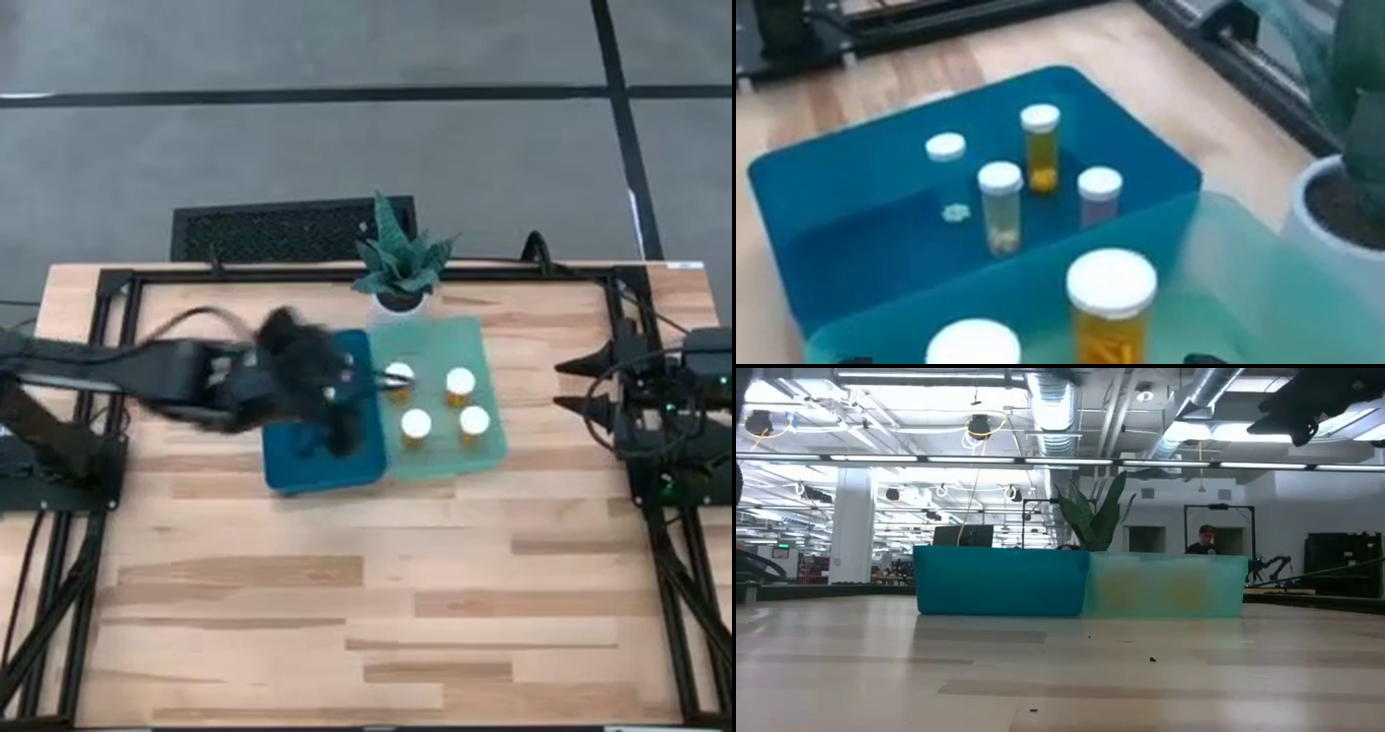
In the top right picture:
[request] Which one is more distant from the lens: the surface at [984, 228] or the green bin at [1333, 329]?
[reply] the surface at [984, 228]
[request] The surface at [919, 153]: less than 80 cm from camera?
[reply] yes
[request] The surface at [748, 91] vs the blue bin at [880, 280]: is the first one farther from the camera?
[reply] yes
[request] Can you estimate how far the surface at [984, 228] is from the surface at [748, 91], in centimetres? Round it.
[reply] approx. 36 cm
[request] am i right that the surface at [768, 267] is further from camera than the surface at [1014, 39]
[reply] no
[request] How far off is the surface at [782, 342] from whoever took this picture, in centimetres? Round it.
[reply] approx. 45 cm
